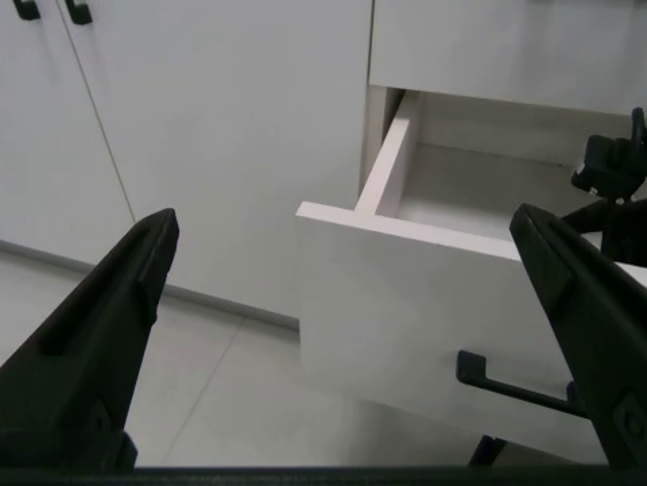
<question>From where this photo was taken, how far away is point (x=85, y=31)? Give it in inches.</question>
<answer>The camera is 21.0 inches from point (x=85, y=31).</answer>
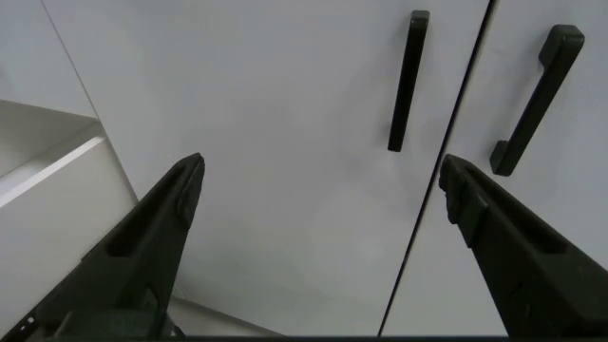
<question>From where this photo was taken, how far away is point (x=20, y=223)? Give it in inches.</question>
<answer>The camera is 13.6 inches from point (x=20, y=223).</answer>
